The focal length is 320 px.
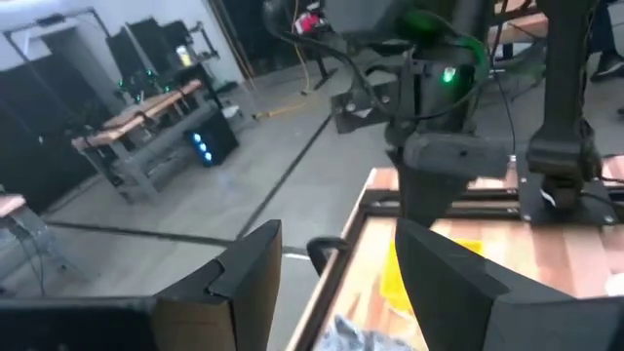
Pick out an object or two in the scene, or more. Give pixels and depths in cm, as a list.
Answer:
- garment (363,335): 44.4 cm

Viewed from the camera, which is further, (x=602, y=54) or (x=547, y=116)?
(x=602, y=54)

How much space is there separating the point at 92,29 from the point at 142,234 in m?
2.798

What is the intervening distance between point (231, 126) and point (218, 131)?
101.9 cm

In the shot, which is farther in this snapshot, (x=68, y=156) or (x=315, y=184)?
(x=68, y=156)

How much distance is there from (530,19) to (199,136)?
10.296ft

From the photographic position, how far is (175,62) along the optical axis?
4154 millimetres

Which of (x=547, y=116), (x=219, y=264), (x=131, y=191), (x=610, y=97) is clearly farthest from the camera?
(x=131, y=191)

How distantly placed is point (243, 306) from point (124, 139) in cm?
369.7

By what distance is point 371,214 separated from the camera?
72.7cm

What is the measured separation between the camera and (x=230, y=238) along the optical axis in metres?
2.410

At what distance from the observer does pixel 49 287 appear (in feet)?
8.915

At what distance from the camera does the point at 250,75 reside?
19.047ft

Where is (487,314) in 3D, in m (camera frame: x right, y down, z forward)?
(0.033, 0.026, 0.060)

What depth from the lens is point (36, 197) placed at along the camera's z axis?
3.694m

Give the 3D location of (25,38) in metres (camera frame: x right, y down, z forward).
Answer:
(-3.115, -1.517, 3.383)

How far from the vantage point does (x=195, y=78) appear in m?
3.964

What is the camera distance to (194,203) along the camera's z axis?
311.4 centimetres
